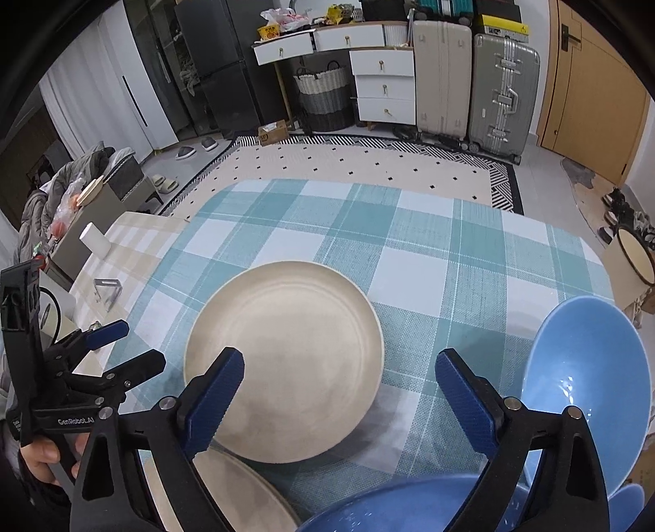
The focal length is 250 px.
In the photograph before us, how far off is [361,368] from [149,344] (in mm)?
309

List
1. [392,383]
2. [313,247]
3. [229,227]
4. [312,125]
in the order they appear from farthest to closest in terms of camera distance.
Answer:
[312,125]
[229,227]
[313,247]
[392,383]

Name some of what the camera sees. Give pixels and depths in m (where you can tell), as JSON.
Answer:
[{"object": "cream plate", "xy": [287, 360], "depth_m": 0.247}, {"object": "blue bowl", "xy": [590, 381]}, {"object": "cream enamel basin", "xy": [635, 258]}, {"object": "metal bracket", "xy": [107, 293]}]

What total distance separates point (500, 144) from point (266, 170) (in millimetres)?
1512

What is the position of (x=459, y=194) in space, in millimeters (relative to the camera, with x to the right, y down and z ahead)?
(596, -438, 1100)

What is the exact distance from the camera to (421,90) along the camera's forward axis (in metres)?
1.138

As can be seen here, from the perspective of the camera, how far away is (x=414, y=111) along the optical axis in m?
1.281

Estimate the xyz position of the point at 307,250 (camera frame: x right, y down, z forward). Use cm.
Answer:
(-4.3, -4.1, 32.9)

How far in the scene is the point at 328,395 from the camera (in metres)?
0.223

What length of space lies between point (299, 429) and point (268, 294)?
156mm

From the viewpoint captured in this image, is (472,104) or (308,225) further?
(472,104)

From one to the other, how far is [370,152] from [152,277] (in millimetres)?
1416

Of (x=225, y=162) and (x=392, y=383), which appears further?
(x=225, y=162)

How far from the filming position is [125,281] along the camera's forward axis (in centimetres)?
52.3

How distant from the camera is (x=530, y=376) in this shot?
0.453 ft

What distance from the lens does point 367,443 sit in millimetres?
195

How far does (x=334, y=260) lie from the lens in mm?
311

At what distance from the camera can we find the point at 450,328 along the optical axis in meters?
0.241
